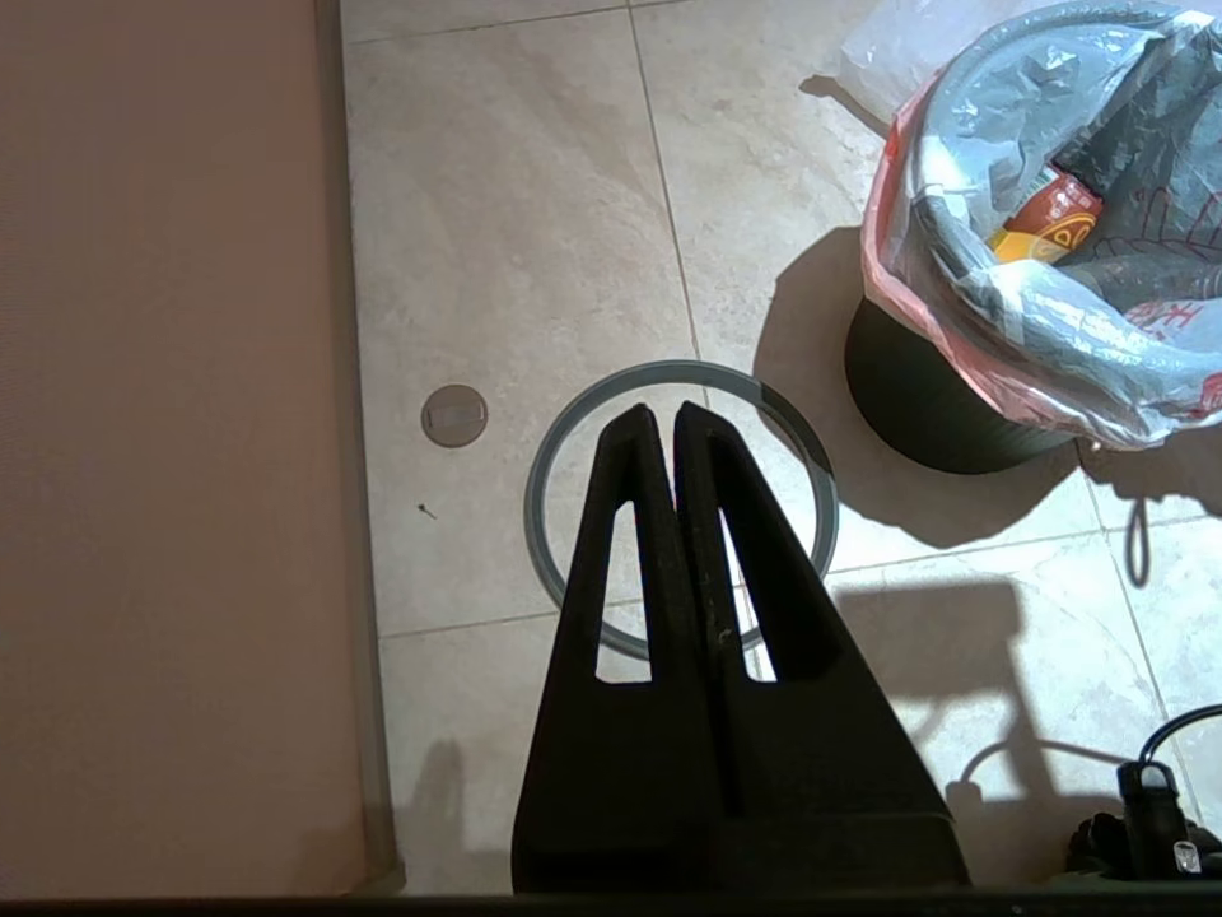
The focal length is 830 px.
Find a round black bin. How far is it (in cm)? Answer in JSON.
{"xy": [928, 415], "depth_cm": 62.8}
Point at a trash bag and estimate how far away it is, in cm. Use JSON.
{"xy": [1132, 93], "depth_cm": 53.1}
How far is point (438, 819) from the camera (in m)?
0.634
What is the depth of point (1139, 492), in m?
0.681
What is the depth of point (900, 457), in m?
0.699
